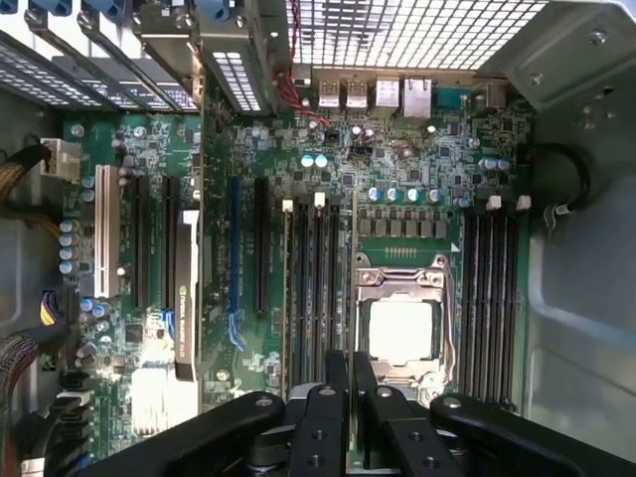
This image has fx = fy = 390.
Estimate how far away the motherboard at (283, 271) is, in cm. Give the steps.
Physical size ≈ 31.2 cm
Endpoints: (70, 284), (522, 258)
Size in the image = √((522 - 70)² + (284 - 258)²) = 453 px
Distance = focal length · physical size / size in the image = 390 · 31.2 / 453 = 26.9 cm
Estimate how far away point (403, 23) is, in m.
0.18
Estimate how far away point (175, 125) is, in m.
0.26
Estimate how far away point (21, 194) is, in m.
0.23
